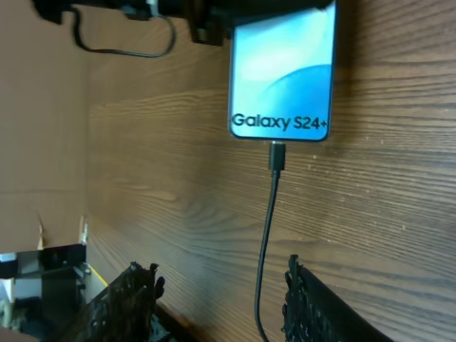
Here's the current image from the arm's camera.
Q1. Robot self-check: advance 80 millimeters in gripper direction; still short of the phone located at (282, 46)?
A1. Yes

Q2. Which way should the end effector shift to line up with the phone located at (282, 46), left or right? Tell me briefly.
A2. Relative to the gripper, the phone located at (282, 46) is on the right.

